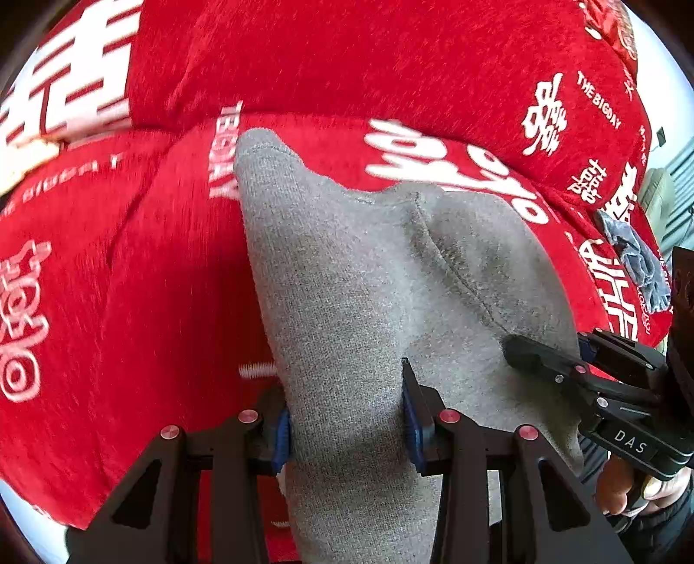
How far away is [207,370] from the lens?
154mm

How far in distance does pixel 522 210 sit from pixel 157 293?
0.50 metres

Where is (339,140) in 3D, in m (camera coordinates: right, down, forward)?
(-0.012, -0.205, 0.313)

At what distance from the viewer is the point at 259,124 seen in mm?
295

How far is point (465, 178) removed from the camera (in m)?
0.35

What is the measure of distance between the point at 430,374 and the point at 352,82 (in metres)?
0.37

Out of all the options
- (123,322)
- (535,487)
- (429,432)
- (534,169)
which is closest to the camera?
(535,487)

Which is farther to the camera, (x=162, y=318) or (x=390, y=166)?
(x=390, y=166)

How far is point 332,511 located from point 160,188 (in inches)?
12.75

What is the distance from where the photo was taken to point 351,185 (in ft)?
0.87

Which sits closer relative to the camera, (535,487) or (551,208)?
(535,487)

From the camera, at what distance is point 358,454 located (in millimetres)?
78

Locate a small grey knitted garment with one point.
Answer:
(382,278)

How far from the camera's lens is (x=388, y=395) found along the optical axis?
0.292ft

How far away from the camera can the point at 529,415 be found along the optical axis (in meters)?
0.13

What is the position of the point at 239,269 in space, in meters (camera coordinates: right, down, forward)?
(-0.081, -0.019, 0.188)

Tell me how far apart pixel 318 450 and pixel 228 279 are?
0.478 feet

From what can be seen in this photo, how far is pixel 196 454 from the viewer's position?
0.06 m
